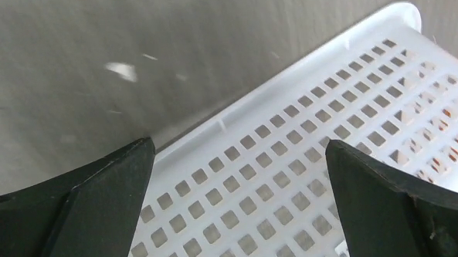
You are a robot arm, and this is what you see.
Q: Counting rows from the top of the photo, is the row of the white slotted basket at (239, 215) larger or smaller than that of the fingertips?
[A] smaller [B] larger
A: [B]
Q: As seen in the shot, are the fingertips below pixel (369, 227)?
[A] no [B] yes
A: [A]
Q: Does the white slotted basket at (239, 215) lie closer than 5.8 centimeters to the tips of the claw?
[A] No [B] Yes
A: [B]
